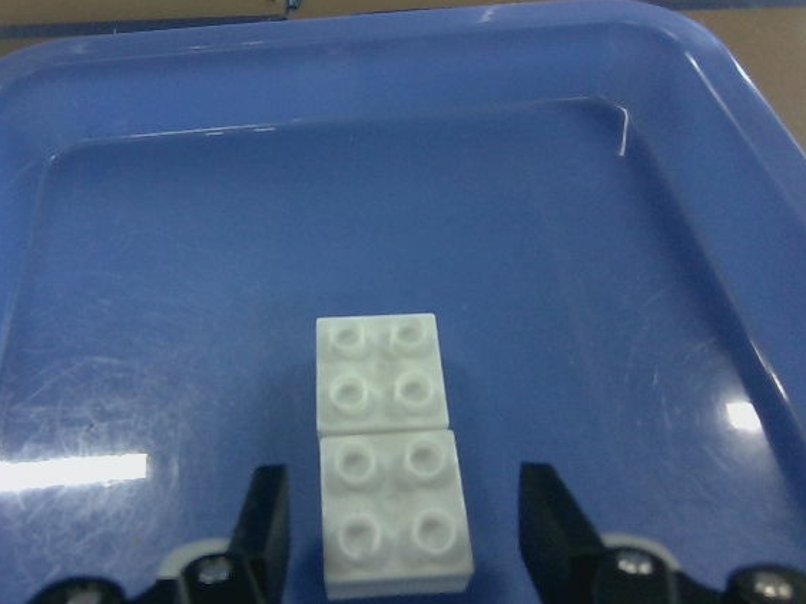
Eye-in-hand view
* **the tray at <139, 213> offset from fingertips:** left: 8.6 centimetres, then up: 6.8 centimetres, then forward: 7.3 centimetres
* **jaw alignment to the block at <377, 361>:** left: 0.6 centimetres, then up: 3.2 centimetres
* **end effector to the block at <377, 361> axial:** 1.1 centimetres
